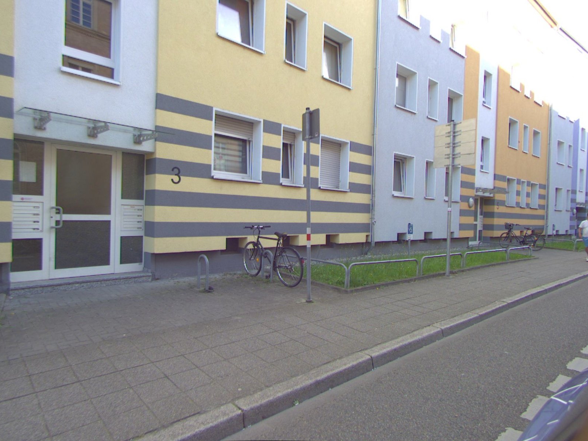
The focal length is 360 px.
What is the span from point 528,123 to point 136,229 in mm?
20491

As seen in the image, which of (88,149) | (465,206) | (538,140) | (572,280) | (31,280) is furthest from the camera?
(538,140)

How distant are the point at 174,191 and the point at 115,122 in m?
1.50

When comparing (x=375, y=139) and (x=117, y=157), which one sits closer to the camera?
(x=117, y=157)

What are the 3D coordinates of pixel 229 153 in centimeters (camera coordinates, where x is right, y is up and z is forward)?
(-144, 143, 802)

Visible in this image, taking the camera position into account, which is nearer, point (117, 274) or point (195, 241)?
point (117, 274)

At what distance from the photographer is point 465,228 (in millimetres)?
15169

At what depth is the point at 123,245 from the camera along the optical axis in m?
6.43

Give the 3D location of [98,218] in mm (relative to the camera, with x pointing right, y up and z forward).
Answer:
(-3380, 43, 6080)

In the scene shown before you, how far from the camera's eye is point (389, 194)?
462 inches

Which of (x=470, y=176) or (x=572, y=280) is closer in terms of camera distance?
(x=572, y=280)

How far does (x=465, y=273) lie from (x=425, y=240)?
4.83m

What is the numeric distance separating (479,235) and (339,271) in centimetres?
1242

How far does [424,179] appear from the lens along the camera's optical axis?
513 inches

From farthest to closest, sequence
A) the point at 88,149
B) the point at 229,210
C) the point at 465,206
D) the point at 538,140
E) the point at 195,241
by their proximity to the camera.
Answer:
the point at 538,140, the point at 465,206, the point at 229,210, the point at 195,241, the point at 88,149

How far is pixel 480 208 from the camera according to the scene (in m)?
17.1

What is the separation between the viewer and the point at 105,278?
5.90 m

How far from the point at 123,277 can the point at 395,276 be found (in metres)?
5.27

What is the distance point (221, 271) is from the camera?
753cm

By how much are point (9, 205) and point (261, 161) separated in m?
4.71

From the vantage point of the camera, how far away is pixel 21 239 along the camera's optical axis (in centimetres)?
531

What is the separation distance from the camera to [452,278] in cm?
827

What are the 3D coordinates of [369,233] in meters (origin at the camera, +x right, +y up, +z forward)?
(2.25, -0.36, 11.20)
